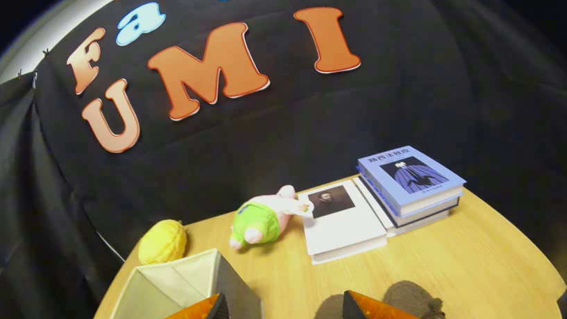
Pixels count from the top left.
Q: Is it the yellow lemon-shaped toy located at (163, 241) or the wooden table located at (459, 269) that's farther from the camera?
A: The yellow lemon-shaped toy
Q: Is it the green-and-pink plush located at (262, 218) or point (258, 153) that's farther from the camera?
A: Point (258, 153)
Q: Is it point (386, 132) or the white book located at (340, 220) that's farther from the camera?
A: Point (386, 132)
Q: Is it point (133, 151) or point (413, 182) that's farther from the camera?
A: Point (133, 151)
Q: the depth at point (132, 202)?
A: 32.5 inches
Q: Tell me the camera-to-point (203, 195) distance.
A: 32.3 inches
